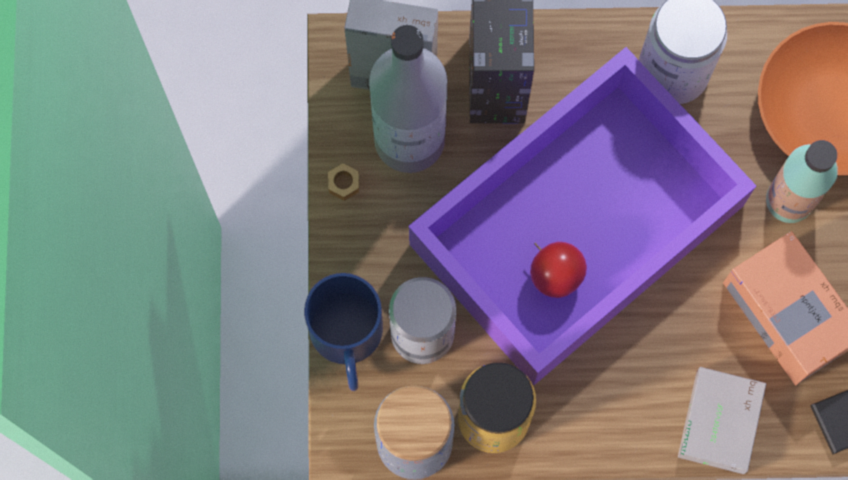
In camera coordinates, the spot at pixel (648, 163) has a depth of 1.97 meters.
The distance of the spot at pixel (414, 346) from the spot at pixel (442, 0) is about 1.30 meters.
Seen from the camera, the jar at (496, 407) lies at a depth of 1.77 meters.
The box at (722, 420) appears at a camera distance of 1.87 meters.
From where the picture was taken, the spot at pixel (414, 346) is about 1.82 meters away.
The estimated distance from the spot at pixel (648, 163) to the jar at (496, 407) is 0.36 meters.
